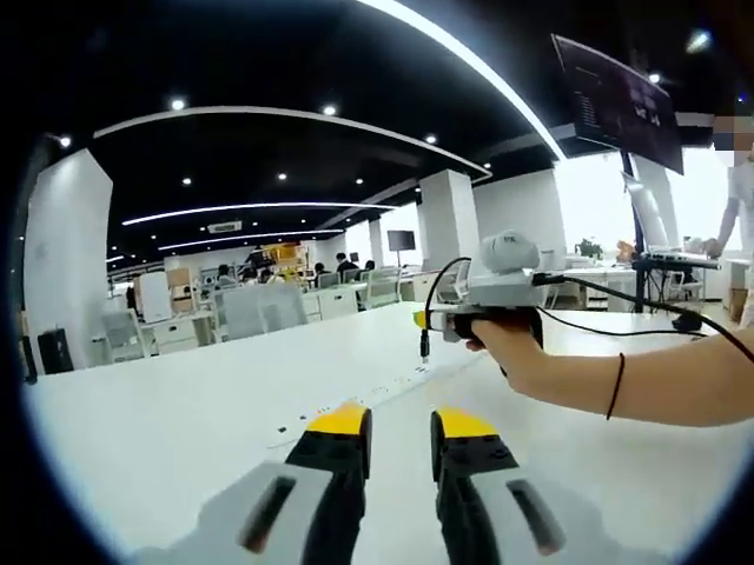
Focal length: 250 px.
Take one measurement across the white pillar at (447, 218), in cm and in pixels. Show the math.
Real size: about 95.9 cm
Edges: (424, 220), (476, 217)
Size in pixels = sqrt((476 - 424)^2 + (220 - 217)^2) = 52 px
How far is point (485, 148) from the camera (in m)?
3.601
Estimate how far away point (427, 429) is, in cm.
23.4
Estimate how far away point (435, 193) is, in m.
4.213
